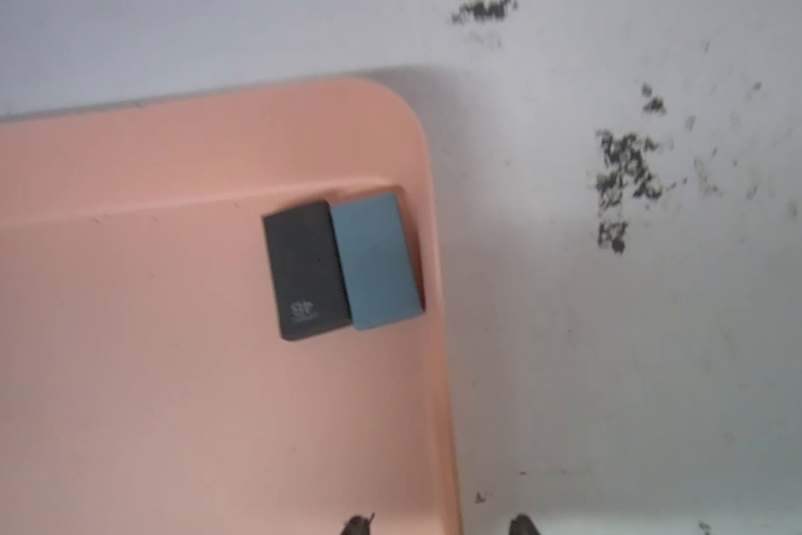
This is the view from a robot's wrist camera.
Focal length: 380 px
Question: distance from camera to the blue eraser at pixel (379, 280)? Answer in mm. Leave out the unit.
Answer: 136

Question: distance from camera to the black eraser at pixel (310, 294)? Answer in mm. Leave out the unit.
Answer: 136

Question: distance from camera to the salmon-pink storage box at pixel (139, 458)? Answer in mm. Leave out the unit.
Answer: 141

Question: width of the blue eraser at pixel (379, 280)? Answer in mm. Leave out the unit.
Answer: 24

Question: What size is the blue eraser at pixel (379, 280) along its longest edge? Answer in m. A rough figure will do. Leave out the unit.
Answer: 0.04

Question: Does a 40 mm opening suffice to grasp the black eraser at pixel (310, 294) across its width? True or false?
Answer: True.

